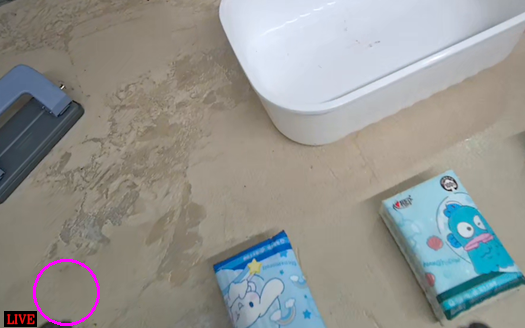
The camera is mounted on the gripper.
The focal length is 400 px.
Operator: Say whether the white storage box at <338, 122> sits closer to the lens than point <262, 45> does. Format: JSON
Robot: {"value": true}
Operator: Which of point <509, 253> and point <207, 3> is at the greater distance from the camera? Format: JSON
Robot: {"value": "point <207, 3>"}
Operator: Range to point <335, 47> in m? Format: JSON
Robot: {"value_m": 0.357}
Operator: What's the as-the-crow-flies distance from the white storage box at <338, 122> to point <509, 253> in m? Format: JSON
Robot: {"value_m": 0.133}
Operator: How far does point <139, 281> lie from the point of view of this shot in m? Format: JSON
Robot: {"value_m": 0.292}
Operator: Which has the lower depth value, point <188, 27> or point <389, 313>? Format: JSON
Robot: {"value": "point <389, 313>"}
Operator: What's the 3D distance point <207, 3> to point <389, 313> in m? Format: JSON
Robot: {"value_m": 0.335}
